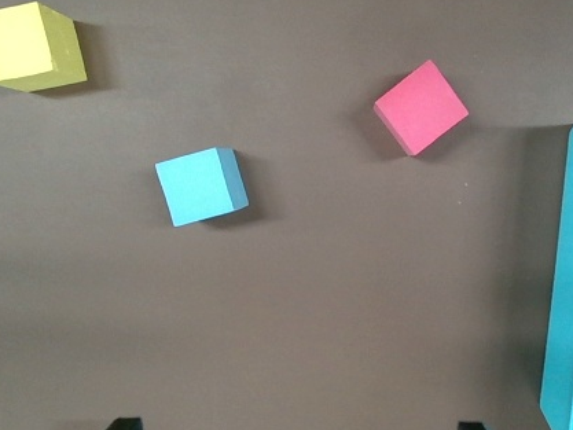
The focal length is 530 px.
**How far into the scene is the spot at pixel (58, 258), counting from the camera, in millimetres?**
589

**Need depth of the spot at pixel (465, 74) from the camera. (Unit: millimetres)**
511

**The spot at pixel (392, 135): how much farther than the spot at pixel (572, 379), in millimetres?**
101

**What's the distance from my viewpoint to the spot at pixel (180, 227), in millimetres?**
567

